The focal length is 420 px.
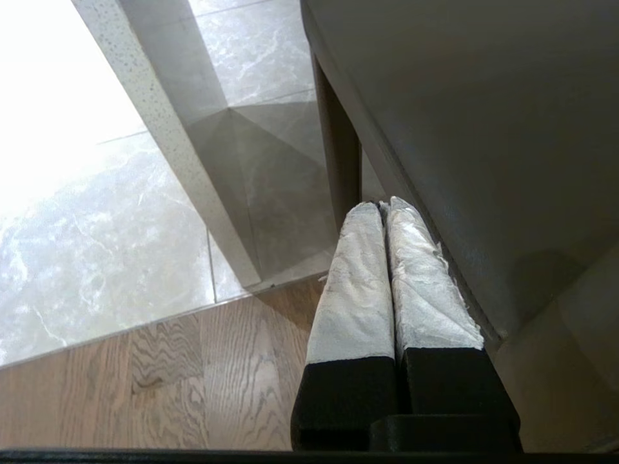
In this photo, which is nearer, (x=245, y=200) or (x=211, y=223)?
(x=211, y=223)

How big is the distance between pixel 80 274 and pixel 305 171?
1.804 feet

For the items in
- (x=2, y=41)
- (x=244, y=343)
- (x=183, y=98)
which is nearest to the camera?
(x=183, y=98)

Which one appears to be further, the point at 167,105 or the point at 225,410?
the point at 225,410

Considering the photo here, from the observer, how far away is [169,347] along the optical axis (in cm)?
81.1

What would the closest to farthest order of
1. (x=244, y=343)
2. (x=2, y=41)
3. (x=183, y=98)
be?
(x=183, y=98) < (x=244, y=343) < (x=2, y=41)

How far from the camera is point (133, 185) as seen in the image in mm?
1091

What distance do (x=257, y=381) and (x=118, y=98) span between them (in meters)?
1.020

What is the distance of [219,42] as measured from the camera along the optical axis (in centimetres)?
146.4

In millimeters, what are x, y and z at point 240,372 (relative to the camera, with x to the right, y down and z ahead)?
(-123, 254, 762)

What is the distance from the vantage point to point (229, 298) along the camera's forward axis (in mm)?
856

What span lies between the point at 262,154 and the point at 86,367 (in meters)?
0.607

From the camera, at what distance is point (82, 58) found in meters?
1.500

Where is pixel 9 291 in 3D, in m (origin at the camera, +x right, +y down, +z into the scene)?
(-0.639, 0.128, 0.941)

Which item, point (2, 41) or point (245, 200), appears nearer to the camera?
point (245, 200)

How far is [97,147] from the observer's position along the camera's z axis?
1.200 metres

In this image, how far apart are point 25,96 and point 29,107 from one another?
0.067m

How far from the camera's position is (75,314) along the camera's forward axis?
34.86 inches

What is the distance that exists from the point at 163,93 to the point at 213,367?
49.3 cm

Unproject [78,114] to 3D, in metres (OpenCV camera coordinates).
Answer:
(-0.688, -0.352, 1.307)

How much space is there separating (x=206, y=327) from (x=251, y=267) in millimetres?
149

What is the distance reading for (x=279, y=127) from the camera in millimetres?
1147

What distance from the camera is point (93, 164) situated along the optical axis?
3.799 feet
